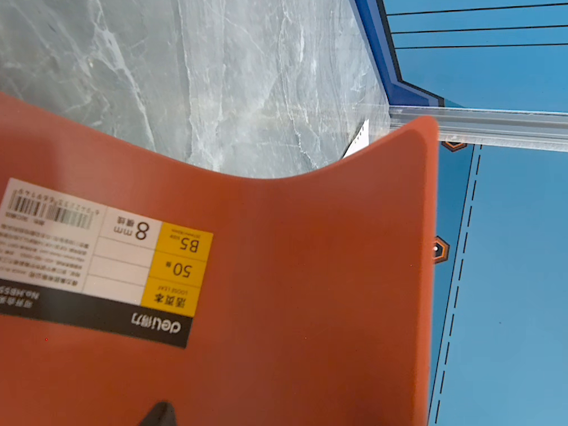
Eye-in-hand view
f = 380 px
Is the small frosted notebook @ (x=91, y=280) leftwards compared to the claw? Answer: Yes.
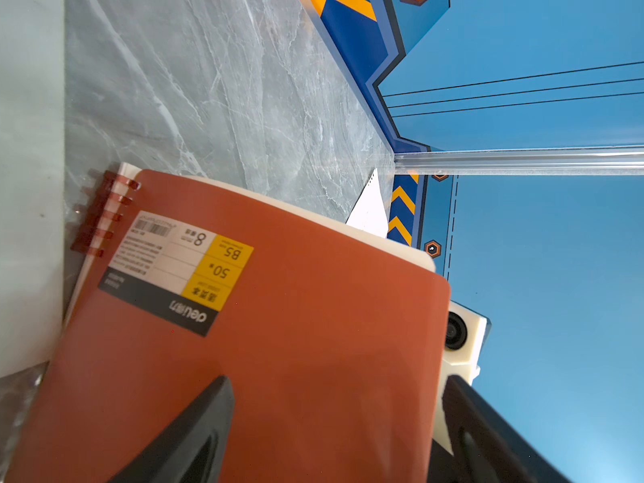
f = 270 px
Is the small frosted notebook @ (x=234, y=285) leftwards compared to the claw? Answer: Yes.
